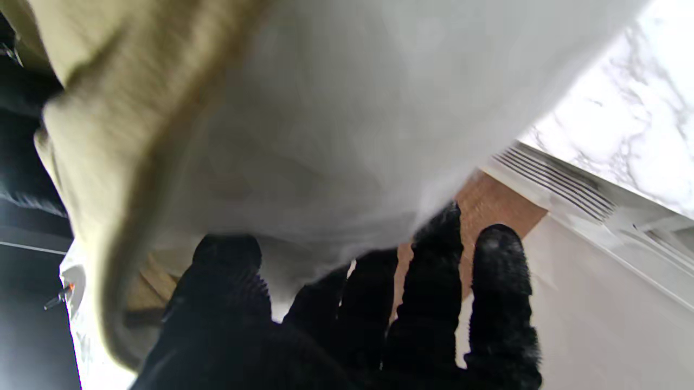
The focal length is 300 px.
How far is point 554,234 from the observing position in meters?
0.413

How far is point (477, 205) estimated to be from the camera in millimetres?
467

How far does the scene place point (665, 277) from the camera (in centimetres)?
34.5

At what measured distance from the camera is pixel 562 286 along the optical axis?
39.2cm

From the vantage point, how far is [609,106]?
0.851 ft

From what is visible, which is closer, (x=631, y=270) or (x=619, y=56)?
(x=619, y=56)

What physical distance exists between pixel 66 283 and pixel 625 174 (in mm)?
1495

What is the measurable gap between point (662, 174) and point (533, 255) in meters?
0.173

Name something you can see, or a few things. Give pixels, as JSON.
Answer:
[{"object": "tan pillowcase hem", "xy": [108, 136]}, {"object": "bare white pillow", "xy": [352, 119]}]

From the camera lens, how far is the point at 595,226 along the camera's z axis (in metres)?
0.390

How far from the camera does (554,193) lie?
421 millimetres

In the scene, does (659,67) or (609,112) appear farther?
(609,112)

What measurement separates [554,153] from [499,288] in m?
0.377

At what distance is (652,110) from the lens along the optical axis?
23.1 cm

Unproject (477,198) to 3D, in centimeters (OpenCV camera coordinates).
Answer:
(21.7, -1.4, 46.8)

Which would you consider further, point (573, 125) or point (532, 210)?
point (532, 210)

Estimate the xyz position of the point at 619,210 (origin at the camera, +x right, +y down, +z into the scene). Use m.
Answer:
(0.361, 0.004, 0.379)

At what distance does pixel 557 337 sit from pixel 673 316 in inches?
4.79
